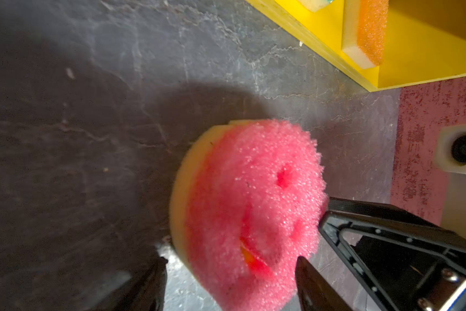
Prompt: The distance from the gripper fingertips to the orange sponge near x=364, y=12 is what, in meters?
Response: 0.243 m.

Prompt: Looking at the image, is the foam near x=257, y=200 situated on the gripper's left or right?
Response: Right.

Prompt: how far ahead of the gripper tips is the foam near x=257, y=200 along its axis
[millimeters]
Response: 10 mm.

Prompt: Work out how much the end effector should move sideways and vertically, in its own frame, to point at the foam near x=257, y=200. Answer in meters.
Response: Right: 0.014 m; up: 0.033 m.

